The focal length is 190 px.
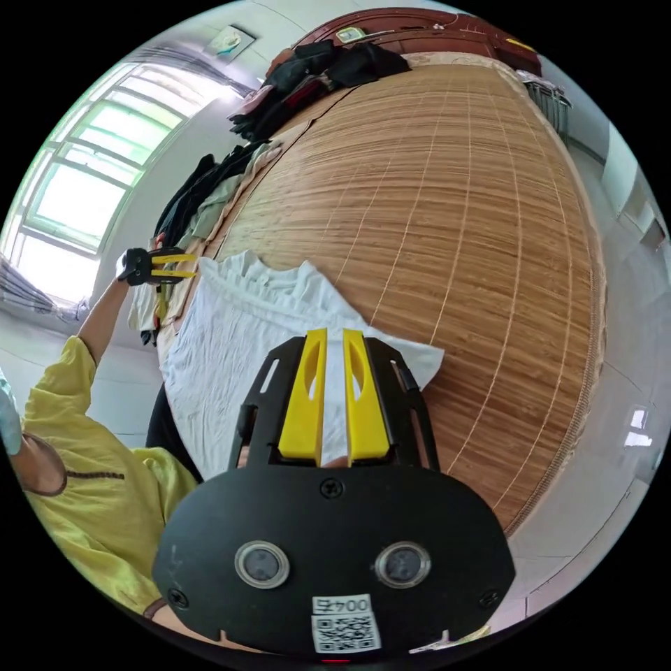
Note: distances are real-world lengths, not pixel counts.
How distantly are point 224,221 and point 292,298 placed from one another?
564 millimetres

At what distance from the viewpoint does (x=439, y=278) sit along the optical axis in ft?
0.598

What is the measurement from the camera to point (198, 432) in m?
0.294

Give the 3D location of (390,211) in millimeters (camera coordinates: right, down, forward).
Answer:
(72, -176, 227)

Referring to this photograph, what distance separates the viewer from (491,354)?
0.145 m

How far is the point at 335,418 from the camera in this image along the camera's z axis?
187 mm

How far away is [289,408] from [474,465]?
17.9 cm

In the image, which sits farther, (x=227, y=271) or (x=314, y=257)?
(x=227, y=271)

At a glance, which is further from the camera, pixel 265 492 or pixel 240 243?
pixel 240 243

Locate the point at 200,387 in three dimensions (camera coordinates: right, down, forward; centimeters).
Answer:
(-28.8, 9.8, 34.4)

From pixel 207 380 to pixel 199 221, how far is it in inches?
22.65

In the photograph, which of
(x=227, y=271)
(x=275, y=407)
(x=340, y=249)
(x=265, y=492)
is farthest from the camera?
(x=227, y=271)

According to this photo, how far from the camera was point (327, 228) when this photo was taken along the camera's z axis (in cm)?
27.6

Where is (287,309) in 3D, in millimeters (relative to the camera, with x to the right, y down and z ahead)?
(-70, -44, 265)

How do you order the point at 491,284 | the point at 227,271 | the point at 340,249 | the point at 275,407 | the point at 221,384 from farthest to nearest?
the point at 227,271 > the point at 221,384 > the point at 340,249 > the point at 491,284 > the point at 275,407

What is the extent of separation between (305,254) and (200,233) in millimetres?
553

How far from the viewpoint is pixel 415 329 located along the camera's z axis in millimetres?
187

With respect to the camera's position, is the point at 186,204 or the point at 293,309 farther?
the point at 186,204

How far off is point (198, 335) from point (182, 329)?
0.387 ft

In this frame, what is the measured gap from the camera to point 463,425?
0.145 meters

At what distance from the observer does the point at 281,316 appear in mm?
270

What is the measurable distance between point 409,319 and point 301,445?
6.58 inches

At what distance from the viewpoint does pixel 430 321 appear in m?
0.180
